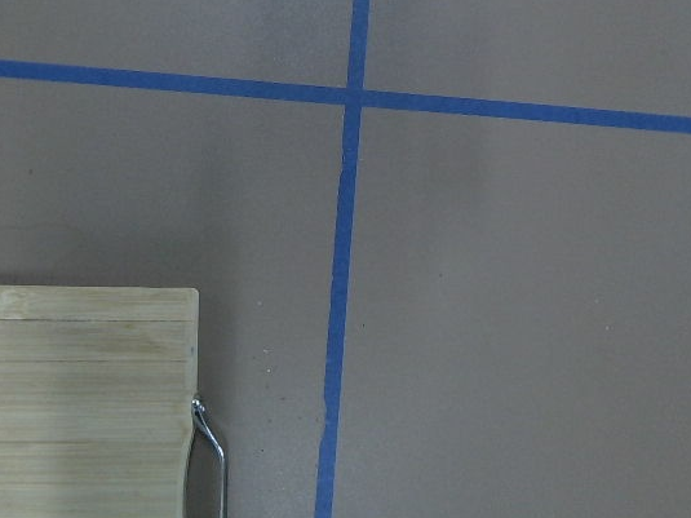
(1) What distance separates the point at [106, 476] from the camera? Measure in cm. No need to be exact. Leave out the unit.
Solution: 34
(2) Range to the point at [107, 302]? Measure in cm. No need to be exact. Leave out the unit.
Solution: 34
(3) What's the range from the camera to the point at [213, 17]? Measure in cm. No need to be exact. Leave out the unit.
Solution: 36
